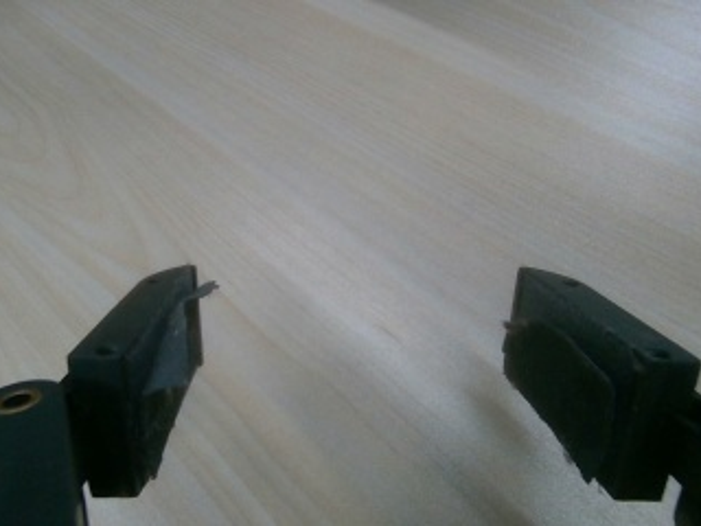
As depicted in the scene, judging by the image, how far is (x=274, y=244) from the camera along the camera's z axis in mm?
151

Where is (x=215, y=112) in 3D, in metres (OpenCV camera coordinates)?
(-0.053, -0.059, 0.181)

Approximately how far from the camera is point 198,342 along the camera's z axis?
0.328 feet

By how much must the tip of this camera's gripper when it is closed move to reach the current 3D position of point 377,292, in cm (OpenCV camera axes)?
(0.9, 0.2, 2.7)

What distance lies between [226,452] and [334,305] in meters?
0.049

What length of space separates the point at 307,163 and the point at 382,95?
0.131 feet

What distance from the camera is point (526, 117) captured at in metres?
0.166

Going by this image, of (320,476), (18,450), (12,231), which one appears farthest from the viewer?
(12,231)

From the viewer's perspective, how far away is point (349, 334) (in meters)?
0.135

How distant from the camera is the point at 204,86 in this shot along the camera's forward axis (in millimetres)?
189

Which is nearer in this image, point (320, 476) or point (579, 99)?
point (320, 476)

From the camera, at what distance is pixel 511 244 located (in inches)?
5.66

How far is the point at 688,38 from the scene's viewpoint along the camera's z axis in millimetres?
176

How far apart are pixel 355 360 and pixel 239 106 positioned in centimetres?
11.1

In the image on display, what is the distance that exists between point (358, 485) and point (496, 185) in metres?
0.098

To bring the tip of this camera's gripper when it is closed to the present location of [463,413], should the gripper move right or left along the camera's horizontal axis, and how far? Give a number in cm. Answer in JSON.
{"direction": "right", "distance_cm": 2.9}

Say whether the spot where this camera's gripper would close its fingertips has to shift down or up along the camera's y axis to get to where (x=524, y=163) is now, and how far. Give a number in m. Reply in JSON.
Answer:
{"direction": "up", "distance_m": 0.038}

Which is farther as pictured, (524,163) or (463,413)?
(524,163)

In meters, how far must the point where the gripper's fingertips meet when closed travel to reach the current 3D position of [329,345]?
0.027

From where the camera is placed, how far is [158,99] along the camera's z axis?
0.188 meters

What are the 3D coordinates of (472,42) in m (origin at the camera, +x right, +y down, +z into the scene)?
(0.046, -0.085, 0.186)

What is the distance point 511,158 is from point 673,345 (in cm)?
9.9

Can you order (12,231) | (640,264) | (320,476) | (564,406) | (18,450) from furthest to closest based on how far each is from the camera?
1. (12,231)
2. (640,264)
3. (320,476)
4. (564,406)
5. (18,450)

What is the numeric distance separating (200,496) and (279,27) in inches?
7.17

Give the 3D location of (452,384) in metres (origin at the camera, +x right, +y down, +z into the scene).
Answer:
(0.026, 0.031, 0.126)

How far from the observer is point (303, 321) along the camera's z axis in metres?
0.137

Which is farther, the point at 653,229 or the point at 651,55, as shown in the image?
the point at 651,55
